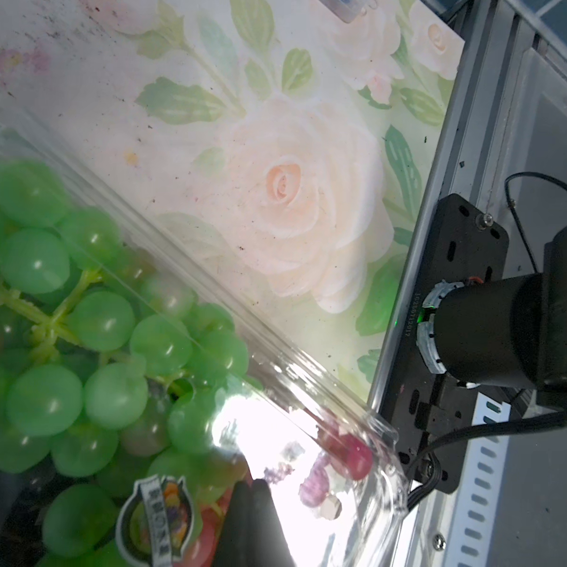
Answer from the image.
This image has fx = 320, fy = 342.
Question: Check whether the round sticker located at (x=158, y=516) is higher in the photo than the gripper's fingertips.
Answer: no

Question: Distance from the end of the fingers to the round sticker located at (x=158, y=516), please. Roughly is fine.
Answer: 1 inch

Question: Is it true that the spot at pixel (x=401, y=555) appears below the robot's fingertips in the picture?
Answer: yes

